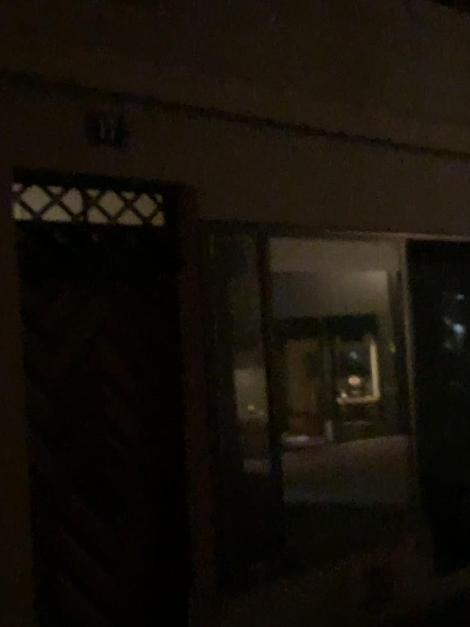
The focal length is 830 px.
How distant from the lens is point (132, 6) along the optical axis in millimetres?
3978

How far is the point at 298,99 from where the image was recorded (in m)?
4.72

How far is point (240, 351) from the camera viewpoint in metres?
4.39

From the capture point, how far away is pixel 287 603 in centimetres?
450

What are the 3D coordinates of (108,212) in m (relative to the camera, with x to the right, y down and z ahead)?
(-0.63, -0.51, 4.21)

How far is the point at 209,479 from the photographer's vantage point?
167 inches

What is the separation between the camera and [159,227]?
4360mm

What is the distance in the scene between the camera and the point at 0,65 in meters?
3.47

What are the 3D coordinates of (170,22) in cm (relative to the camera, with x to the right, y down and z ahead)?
(-32, -144, 413)

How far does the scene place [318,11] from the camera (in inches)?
195

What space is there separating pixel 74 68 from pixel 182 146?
717 millimetres

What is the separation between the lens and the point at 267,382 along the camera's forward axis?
14.8 ft

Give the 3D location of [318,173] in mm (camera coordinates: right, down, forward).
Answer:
(481, -811, 4822)
